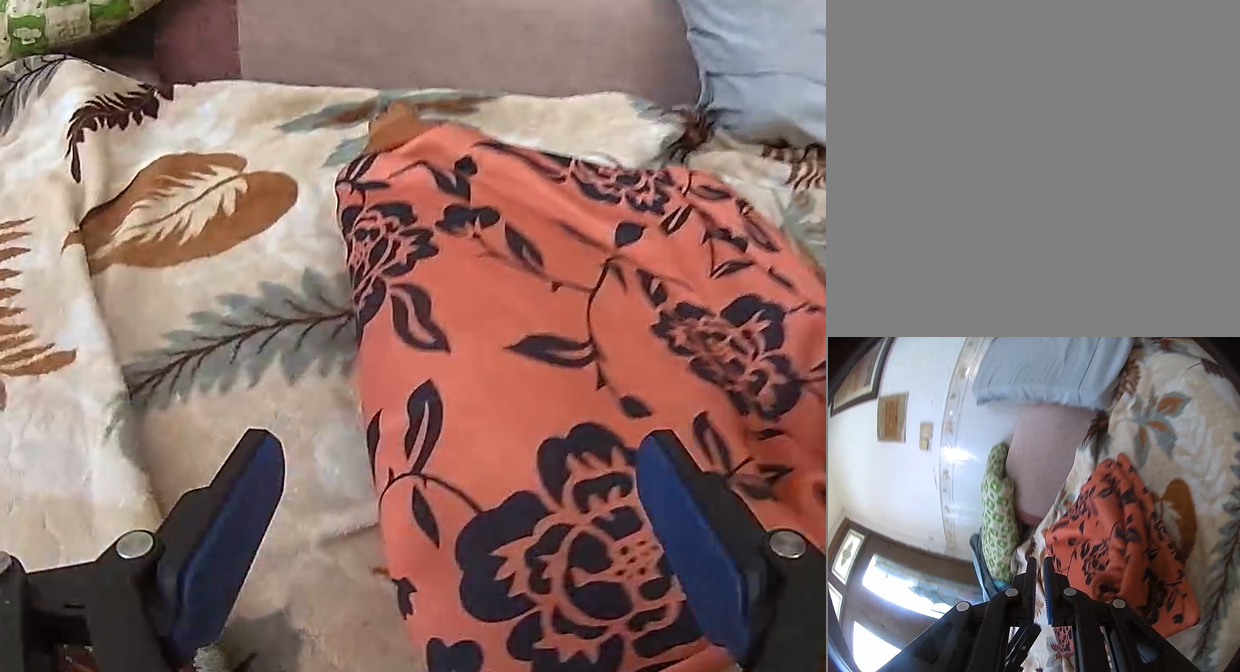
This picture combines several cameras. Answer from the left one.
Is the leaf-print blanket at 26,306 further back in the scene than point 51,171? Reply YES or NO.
NO

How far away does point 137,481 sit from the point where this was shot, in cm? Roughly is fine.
About 18 cm.

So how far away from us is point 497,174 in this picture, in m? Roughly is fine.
Approximately 0.24 m.

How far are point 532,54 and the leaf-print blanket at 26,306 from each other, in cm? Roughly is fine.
About 45 cm apart.

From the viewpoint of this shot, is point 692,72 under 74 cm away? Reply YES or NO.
YES

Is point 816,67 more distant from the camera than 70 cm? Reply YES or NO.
NO

